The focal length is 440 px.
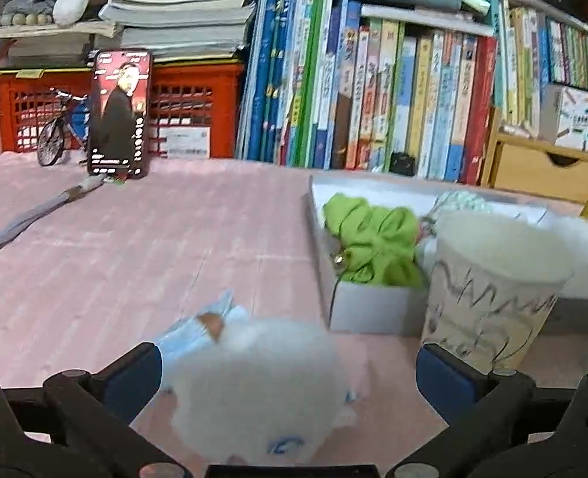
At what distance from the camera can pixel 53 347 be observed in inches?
8.53

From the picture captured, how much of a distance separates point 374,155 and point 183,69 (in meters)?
0.30

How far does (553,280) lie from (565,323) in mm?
134

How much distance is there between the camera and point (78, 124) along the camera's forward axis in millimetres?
536

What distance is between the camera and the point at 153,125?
1.800 ft

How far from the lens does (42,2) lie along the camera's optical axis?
1.605 feet

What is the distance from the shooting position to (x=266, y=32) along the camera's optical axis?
525 mm

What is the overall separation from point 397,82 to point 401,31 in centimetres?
7.6

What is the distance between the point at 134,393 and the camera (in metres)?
0.11

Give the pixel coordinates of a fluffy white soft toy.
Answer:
(257, 392)

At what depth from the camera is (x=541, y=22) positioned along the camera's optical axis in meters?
0.56

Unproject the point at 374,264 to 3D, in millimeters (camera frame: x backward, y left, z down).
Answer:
(-287, -53, 17)

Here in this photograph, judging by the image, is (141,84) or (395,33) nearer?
(141,84)

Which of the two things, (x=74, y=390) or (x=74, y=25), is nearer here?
(x=74, y=390)

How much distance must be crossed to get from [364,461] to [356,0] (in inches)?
22.28

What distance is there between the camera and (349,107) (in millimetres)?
596

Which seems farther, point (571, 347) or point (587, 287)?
point (587, 287)

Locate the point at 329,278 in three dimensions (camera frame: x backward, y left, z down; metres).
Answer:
(-0.266, -0.022, 0.024)
